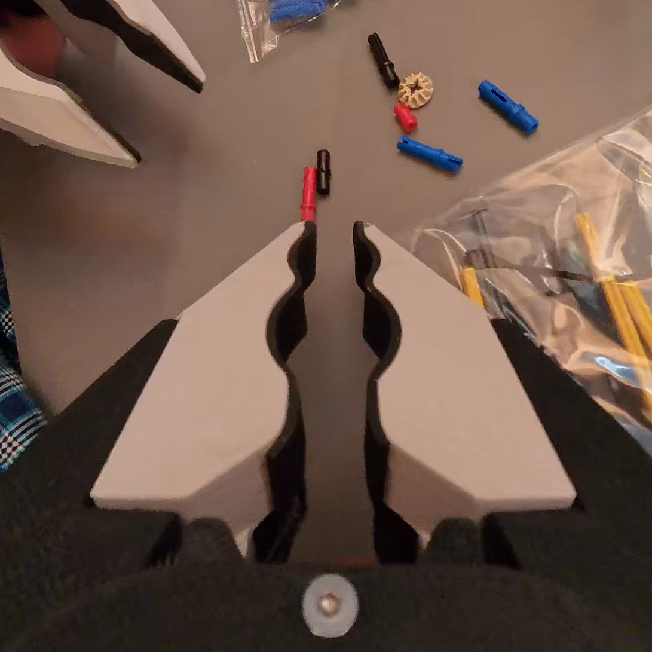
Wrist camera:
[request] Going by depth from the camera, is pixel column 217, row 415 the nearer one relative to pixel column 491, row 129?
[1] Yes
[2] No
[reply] [1] Yes
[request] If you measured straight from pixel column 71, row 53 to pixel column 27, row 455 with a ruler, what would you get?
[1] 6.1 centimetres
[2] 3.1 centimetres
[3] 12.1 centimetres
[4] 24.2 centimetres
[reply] [4] 24.2 centimetres
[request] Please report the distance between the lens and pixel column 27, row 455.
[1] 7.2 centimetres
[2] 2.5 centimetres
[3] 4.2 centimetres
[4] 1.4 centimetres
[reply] [1] 7.2 centimetres
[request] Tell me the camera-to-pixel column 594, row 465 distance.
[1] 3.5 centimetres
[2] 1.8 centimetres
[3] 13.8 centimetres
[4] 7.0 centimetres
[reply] [4] 7.0 centimetres
